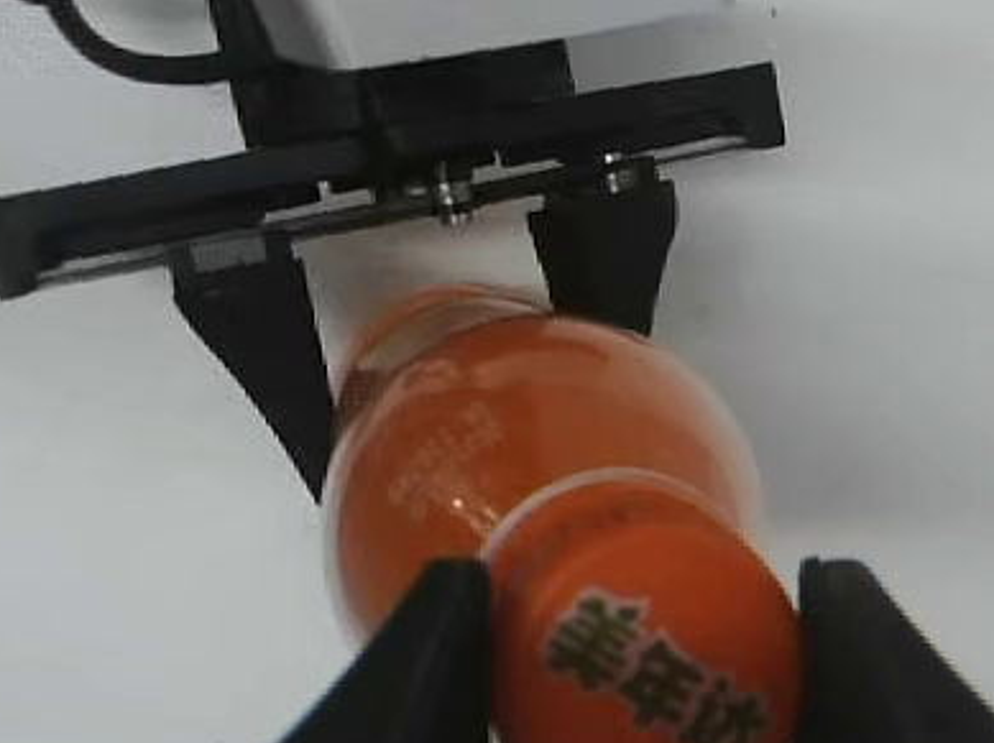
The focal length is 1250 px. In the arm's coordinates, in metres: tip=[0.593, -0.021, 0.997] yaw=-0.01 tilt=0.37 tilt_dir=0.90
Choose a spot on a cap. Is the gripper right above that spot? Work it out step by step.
Cap: pixel (642, 677)
Spot straight below the gripper: (648, 663)
Offset right in the picture ≈ -0.004 m
Offset up in the picture ≈ 0.004 m
Picture right, in the arm's axes = (cos(yaw), sin(yaw)) = (cos(-0.01), sin(-0.01)) = (1.000, -0.010)
Picture up, in the arm's axes = (-sin(yaw), cos(yaw)) = (0.010, 1.000)
Move = offset right × picture right + offset up × picture up = -0.004 × (1.000, -0.010) + 0.004 × (0.010, 1.000) = (-0.004, 0.004) m
Target = tip + move = (0.593, -0.021) + (-0.004, 0.004) = (0.589, -0.017) m
Length of the move = √((-0.004)² + 0.004²) = 0.006 m
Lined up (within 0.02 m)? 0.006 < 0.02, so yes
